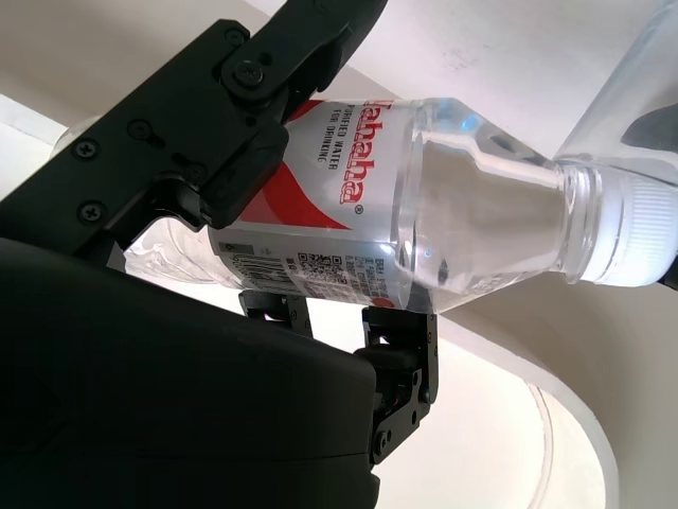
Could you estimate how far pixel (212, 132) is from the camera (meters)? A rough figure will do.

0.08 meters

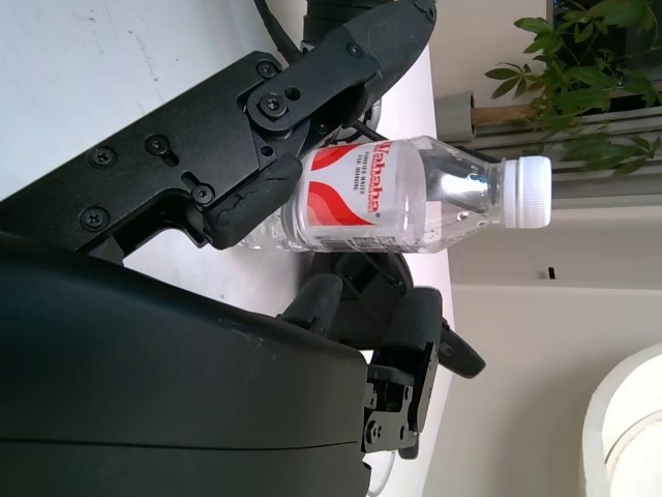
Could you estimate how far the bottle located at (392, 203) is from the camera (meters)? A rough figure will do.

0.18 meters

